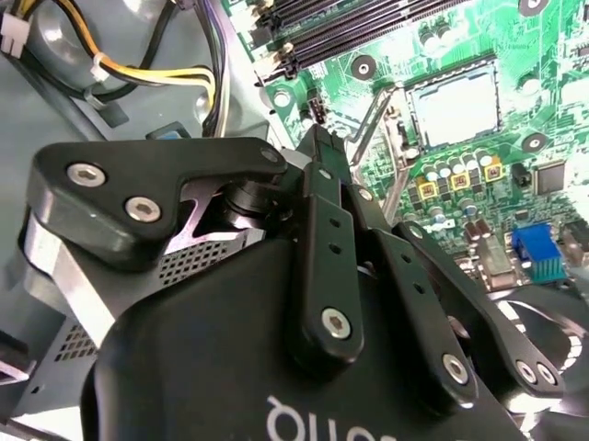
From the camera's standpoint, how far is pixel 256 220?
118 mm

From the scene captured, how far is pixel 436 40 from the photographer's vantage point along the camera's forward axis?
16.7 cm

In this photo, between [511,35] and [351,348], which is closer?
[351,348]

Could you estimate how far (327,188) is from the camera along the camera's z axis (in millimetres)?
119

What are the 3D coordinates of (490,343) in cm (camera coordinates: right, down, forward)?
(5.3, 3.3, 9.6)

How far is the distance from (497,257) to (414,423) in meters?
0.207

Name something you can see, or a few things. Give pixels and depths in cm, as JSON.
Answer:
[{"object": "thin metal lever", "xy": [367, 118], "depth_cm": 19.7}]

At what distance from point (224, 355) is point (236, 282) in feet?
0.056

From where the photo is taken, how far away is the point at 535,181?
0.220 metres

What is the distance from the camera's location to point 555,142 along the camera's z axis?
20.2cm

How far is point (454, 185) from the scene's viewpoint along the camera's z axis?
0.711 feet

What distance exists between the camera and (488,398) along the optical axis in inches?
3.21

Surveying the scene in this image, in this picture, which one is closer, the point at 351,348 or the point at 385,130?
the point at 351,348

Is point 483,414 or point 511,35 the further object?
point 511,35

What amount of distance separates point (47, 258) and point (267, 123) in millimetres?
156

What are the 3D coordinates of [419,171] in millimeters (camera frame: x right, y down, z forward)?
(76, -29, 220)

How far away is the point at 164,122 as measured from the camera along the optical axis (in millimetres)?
217

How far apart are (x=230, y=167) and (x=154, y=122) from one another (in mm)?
139
